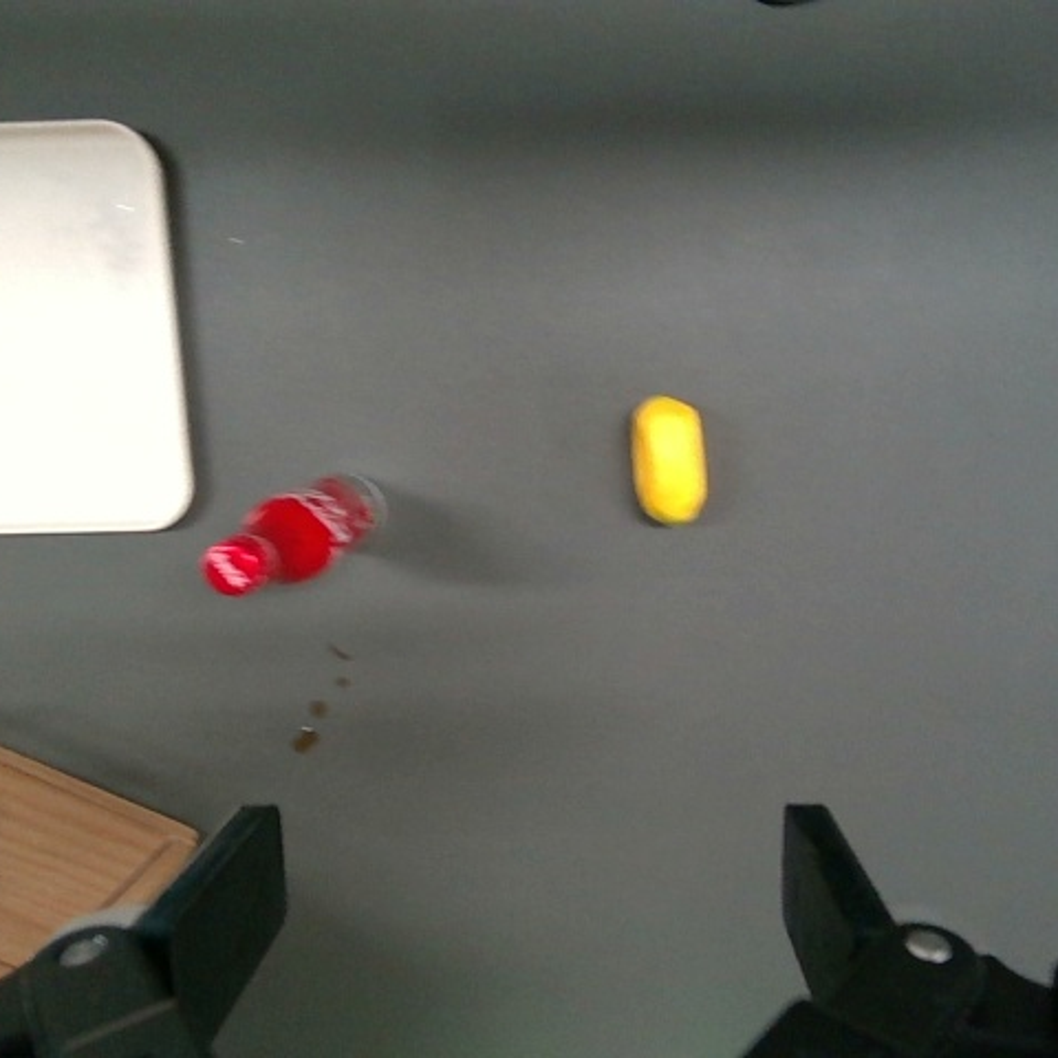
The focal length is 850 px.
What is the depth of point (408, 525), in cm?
59.1
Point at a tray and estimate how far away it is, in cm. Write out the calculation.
Pixel: (14, 329)
Edges: (19, 124), (28, 532)
Size in pixels = sqrt((28 - 19)^2 + (532 - 124)^2) = 408 px
Physical size ≈ 27.1 cm
Depth = focal length * physical size / size in pixels = 850 * 27.1 / 408 = 56.5 cm
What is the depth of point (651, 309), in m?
0.562
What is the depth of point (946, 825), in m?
0.623
